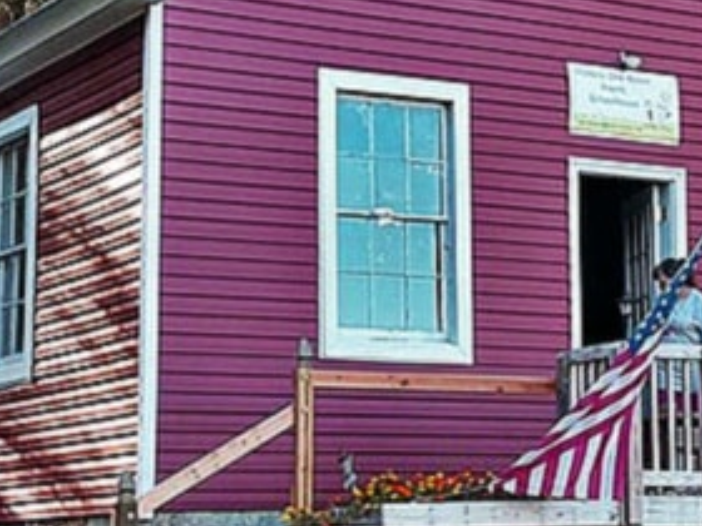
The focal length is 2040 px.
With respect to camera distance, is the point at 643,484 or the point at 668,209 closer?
the point at 643,484

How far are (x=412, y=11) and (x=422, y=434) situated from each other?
2669 millimetres

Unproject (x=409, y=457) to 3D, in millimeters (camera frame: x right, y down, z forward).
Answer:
(359, 1177, 12404)

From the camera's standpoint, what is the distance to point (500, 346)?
502 inches

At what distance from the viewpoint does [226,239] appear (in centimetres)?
1204

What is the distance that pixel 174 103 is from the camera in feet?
39.3

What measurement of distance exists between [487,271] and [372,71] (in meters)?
1.45

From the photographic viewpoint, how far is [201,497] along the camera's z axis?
11767 millimetres

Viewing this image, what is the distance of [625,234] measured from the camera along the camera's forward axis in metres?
13.9

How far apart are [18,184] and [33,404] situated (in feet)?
5.61

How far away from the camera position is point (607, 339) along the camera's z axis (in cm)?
1403

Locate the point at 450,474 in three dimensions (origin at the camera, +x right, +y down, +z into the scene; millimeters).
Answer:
(600, 1280, 12365)

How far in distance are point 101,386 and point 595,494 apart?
10.6 ft

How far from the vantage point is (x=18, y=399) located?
13496 mm

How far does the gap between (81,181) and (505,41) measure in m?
2.85

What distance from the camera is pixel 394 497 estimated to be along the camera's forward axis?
10862mm

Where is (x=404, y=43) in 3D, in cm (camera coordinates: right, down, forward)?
(34, -138, 1280)

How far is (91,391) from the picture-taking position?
12417 mm

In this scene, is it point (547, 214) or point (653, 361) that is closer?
point (653, 361)

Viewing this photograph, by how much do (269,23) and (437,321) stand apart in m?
2.11
